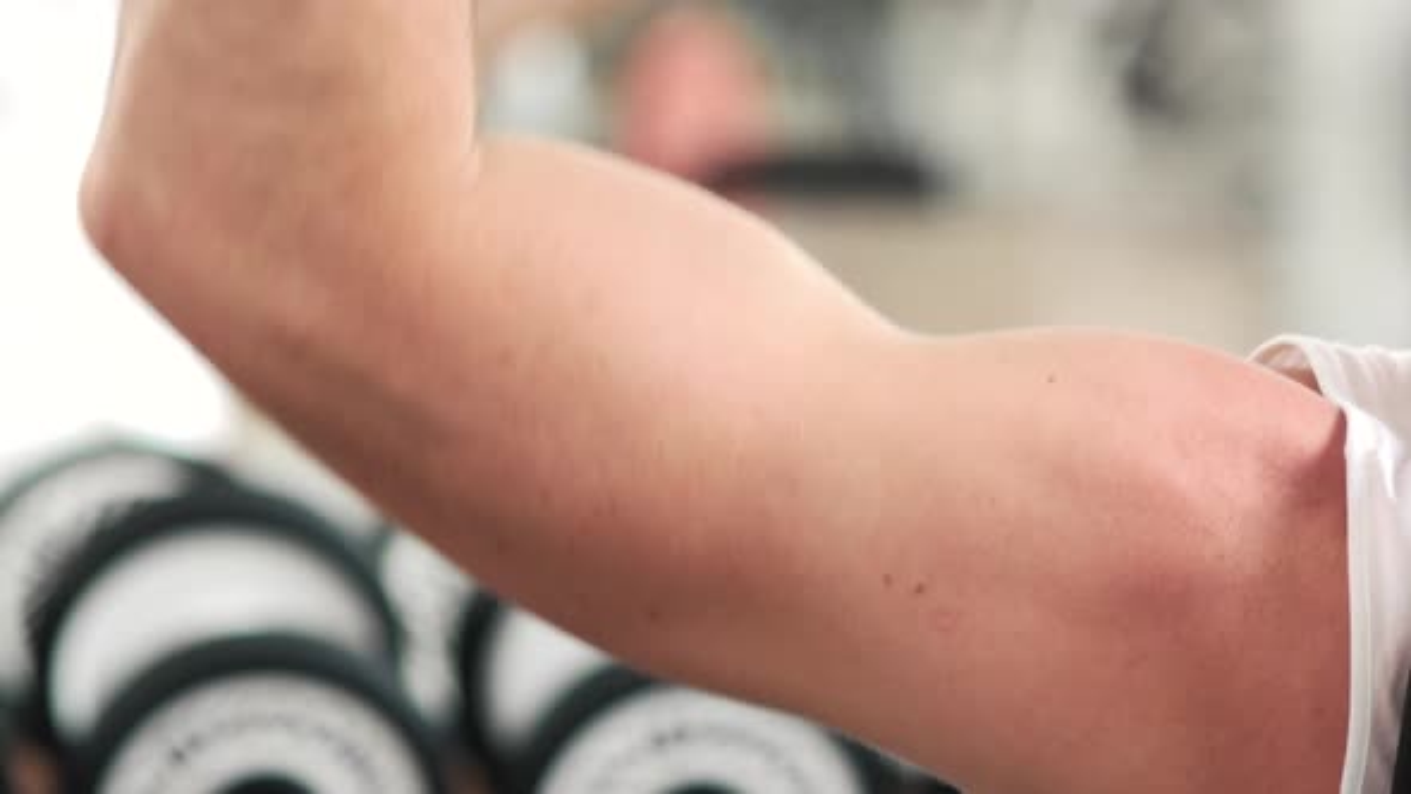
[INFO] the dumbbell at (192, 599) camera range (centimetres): 121
